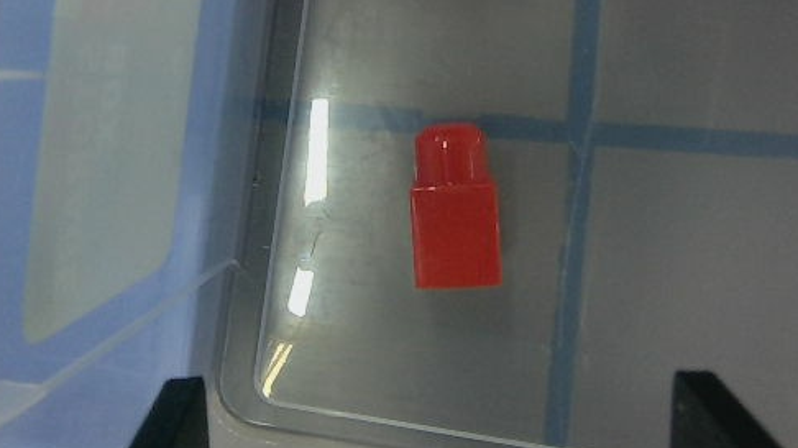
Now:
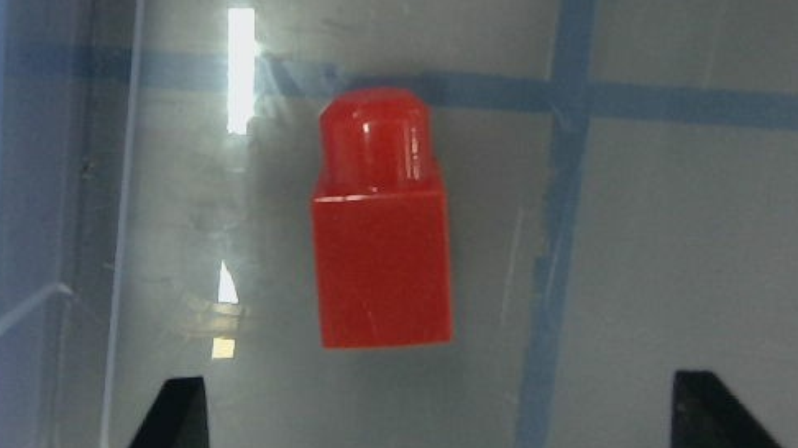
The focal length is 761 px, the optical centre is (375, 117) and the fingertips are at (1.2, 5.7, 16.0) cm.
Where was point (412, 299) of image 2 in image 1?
[474, 255]
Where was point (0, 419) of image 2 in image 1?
[197, 345]
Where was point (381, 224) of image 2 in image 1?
[454, 205]
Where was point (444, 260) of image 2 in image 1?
[495, 230]
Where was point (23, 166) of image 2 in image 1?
[226, 173]
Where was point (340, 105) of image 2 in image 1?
[428, 131]
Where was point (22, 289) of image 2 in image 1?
[216, 256]
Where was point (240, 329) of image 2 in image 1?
[355, 288]
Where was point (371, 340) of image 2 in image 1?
[448, 282]
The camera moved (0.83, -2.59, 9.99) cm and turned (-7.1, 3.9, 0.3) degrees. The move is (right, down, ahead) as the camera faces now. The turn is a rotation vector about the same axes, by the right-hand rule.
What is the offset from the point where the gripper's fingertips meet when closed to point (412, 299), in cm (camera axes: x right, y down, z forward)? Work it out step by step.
In image 1: (474, 255)
Lens distortion: small
Without the rotation = (474, 255) rotated by (7.1, -3.9, -0.3) degrees = (421, 158)
Parallax in y = 158 − 299 = -141 px
Pixels from centre = 158 − 117 = 41 px
Depth = (focal length × move down − pixels from centre × move ahead) / parallax = (761 × (-2.59) − 41 × 9.99) / (-141) = (-1970.99 − 409.59) / (-141) = -2380.58 / (-141) = 16.9 cm
Right of the camera = (x − centre x) × depth / focal length = (412 − 375) × 16.9 / 761 = 0.8 cm
Down from the camera = (y − centre y) × depth / focal length = (299 − 117) × 16.9 / 761 = 4.0 cm
From the fingertips = (right, down, depth) − fingertips = (0.8, 4.0, 16.9) − (1.2, 5.7, 16.0) = (-0.4, -1.7, 0.9) cm
Between the fingers? maybe
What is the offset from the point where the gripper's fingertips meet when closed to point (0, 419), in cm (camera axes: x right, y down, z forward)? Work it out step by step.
In image 1: (197, 345)
Lens distortion: small
Without the rotation = (197, 345) rotated by (7.1, -3.9, -0.3) degrees = (148, 250)
Parallax in y = 250 − 419 = -169 px
Pixels from centre = 250 − 117 = 133 px
Depth = (focal length × move down − pixels from centre × move ahead) / parallax = (761 × (-2.59) − 133 × 9.99) / (-169) = (-1970.99 − 1328.67) / (-169) = -3299.66 / (-169) = 19.5 cm
Right of the camera = (x − centre x) × depth / focal length = (0 − 375) × 19.5 / 761 = -9.6 cm
Down from the camera = (y − centre y) × depth / focal length = (419 − 117) × 19.5 / 761 = 7.7 cm
From the fingertips = (right, down, depth) − fingertips = (-9.6, 7.7, 19.5) − (1.2, 5.7, 16.0) = (-10.8, 2.0, 3.5) cm
Between the fingers? no
